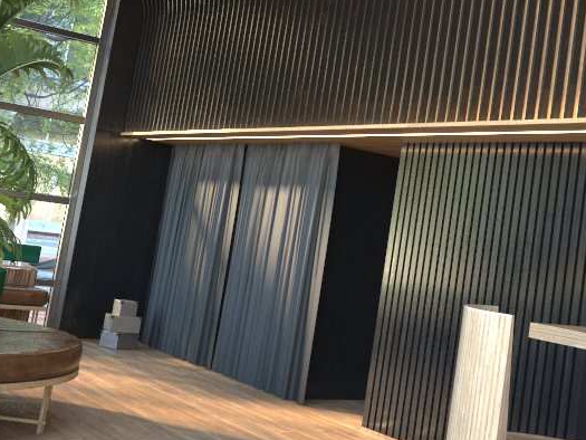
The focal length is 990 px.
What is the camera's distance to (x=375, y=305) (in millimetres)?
8387

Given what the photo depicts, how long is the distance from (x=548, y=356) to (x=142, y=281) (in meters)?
5.85

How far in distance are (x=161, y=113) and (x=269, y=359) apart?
9.19 ft

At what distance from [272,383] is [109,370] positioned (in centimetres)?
134

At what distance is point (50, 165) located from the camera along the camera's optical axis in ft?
34.2

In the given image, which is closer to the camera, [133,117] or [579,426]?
[579,426]

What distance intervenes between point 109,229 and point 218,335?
201 cm

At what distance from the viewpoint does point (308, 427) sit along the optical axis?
6.95 meters

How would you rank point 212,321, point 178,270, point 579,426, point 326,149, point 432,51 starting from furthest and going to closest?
point 178,270, point 212,321, point 326,149, point 432,51, point 579,426

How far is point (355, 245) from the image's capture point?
8.25 meters

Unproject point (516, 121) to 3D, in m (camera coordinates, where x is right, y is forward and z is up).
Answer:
(1.22, 5.36, 0.54)

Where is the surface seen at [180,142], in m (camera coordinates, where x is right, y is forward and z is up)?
(-1.10, 10.29, 0.78)

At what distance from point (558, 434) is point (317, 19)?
3639mm

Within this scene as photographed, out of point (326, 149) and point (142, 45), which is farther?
point (142, 45)

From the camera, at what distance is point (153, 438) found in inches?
242

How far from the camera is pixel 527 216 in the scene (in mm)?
5970

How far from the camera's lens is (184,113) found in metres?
9.36

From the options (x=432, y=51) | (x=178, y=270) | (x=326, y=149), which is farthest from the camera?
(x=178, y=270)

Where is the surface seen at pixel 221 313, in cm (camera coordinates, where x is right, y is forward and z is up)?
(-60, 919, -81)

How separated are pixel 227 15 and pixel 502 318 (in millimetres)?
6494

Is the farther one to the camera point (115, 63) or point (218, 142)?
point (115, 63)

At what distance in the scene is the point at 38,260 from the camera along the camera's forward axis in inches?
403

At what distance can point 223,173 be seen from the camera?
950 cm
